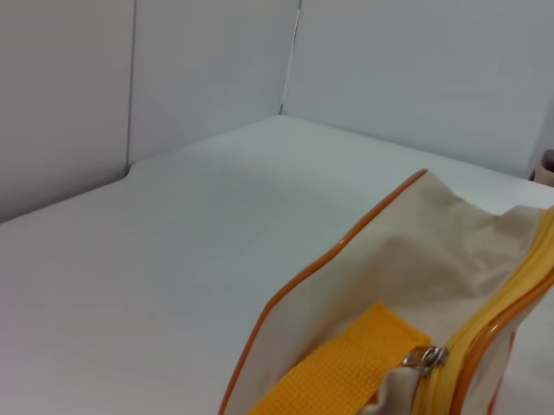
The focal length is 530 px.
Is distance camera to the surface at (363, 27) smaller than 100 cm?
Yes
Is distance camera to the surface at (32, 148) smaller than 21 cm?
No
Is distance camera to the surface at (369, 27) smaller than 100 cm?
Yes
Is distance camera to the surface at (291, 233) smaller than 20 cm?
No
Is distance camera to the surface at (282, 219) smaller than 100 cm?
Yes
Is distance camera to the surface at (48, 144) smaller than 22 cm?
No
